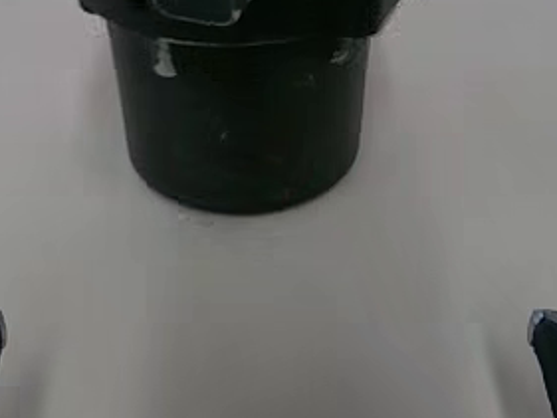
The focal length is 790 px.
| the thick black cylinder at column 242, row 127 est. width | 4 cm. |
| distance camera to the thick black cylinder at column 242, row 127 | 13 cm. |
